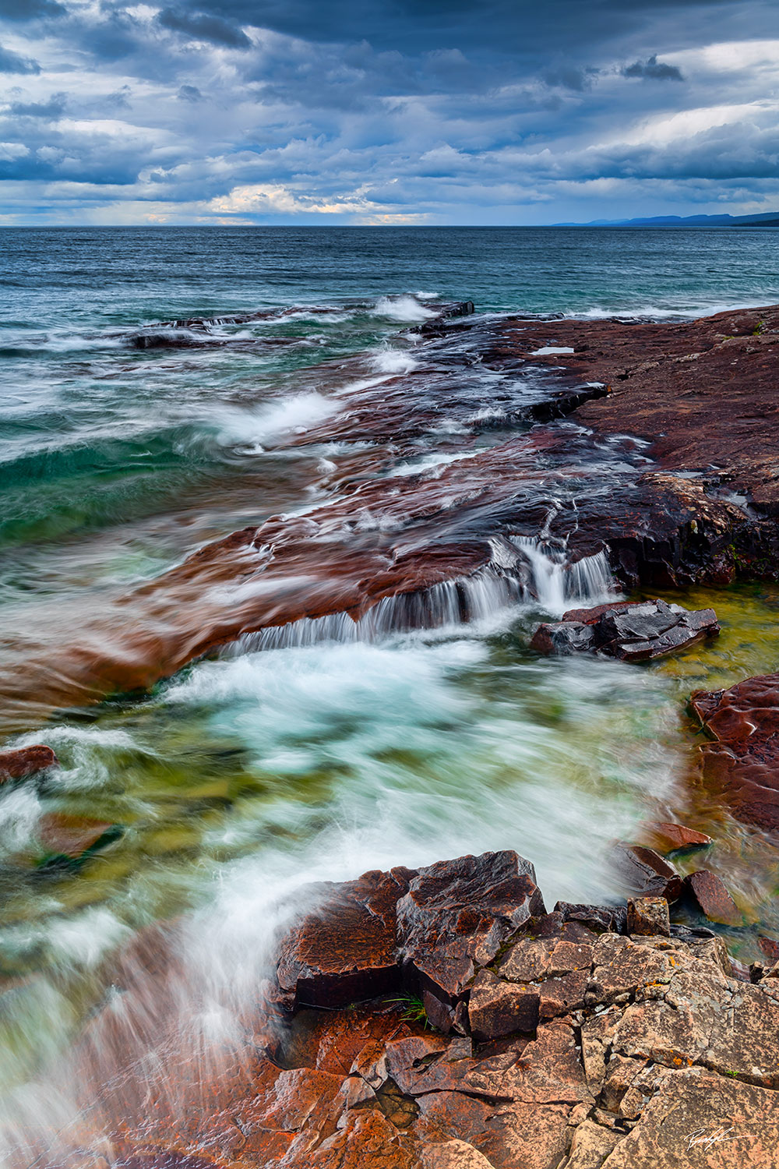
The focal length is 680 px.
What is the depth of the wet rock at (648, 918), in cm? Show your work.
Edge pixels: (626, 917), (669, 917)
Actual size ≈ 20.1 cm
Size in the image = 669 − 626 = 43 px
Distance = focal length × actual size / size in the image = 680 × 20.1 / 43 = 317.9 cm
